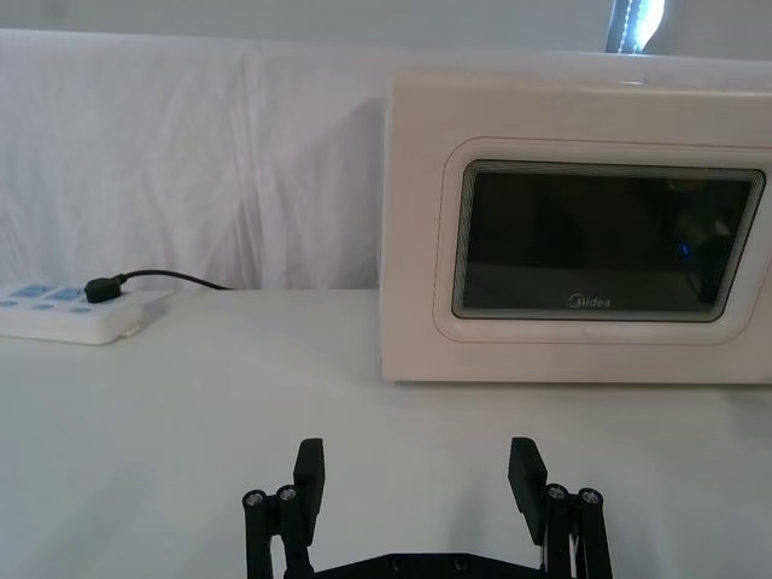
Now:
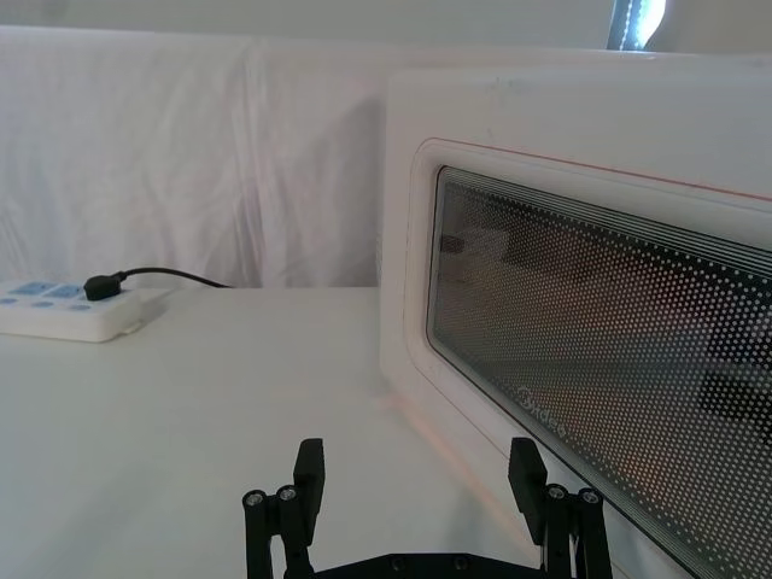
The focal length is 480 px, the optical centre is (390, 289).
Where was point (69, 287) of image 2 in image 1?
[69, 290]
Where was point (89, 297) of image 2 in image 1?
[90, 299]
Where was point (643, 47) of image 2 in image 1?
[642, 49]
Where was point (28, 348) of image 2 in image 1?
[28, 350]
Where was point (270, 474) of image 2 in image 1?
[270, 474]
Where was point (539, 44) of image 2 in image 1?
[537, 46]
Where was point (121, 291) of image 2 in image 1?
[121, 293]
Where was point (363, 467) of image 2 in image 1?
[365, 467]
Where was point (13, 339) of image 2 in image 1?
[13, 342]
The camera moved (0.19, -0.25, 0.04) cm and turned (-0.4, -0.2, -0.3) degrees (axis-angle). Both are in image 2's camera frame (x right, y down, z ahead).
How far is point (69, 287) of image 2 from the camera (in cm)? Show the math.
Match in image 1: (69, 290)
Lens distortion: small
With the camera's turn undone = (69, 290) rotated by (0.4, 0.2, 0.3) degrees = (71, 285)
Shift in x = 71 − 69 = 2 px, too small to triangulate
Depth by eye ≈ 51.2 cm
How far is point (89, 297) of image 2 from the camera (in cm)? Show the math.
Match in image 1: (90, 299)
Lens distortion: small
With the camera's turn undone = (90, 299) rotated by (0.4, 0.2, 0.3) degrees = (92, 294)
Shift in x = 92 − 89 = 3 px, too small to triangulate
Depth by eye ≈ 48.3 cm
